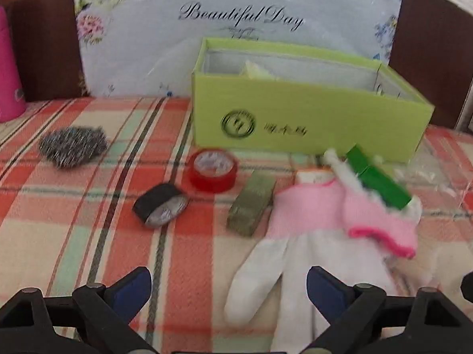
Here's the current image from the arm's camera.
Q: Check whether the red tape roll @ (x=213, y=168) measures more than 9 centimeters from side to side.
[A] Yes
[B] No
A: B
Q: How far is the red tape roll @ (x=213, y=168) from where the picture was taken?
[A] 28 centimeters
[B] 90 centimeters
[C] 163 centimeters
[D] 50 centimeters
A: A
Q: what is distance between the red tape roll @ (x=213, y=168) and the light green box @ (x=335, y=100)
[A] 29 centimeters
[B] 14 centimeters
A: B
